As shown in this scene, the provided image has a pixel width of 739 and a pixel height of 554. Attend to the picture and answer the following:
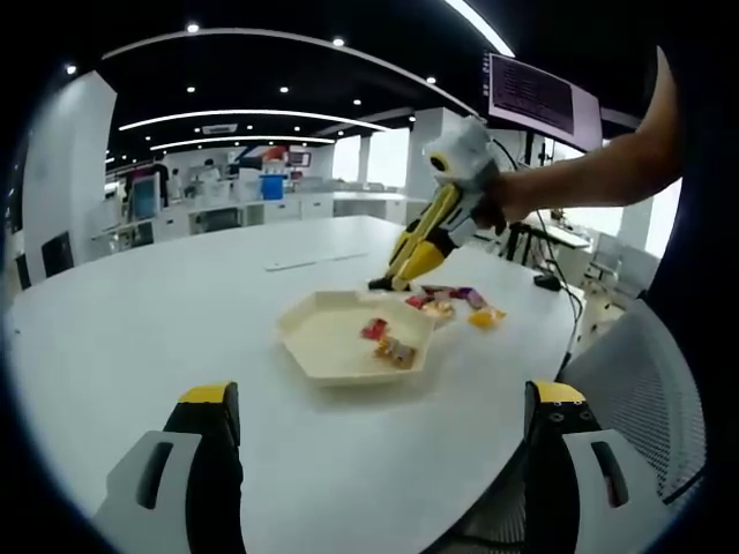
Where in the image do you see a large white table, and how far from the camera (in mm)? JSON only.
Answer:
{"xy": [174, 322], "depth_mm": 306}

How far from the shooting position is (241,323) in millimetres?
343

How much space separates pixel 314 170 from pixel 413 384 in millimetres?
6285

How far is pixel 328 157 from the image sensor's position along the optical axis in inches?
212.16

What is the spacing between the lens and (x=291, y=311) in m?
0.336

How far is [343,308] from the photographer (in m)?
0.405

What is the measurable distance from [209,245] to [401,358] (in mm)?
803

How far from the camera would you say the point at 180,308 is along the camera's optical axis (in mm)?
347

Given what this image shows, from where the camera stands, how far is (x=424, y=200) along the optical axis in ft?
13.497

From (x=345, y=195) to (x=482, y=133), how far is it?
311.2 centimetres

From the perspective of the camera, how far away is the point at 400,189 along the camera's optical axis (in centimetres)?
493.4

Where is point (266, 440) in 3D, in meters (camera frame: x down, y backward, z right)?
(0.149, -0.176, -0.106)

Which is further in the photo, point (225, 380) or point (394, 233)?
point (394, 233)

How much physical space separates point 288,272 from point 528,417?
0.552m

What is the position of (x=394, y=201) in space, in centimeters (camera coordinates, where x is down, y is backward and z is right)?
(-109.7, -322.4, 20.4)

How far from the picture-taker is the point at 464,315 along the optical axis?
43.3 cm

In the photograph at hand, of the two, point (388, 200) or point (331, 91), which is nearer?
point (388, 200)

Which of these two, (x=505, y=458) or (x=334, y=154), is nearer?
(x=505, y=458)
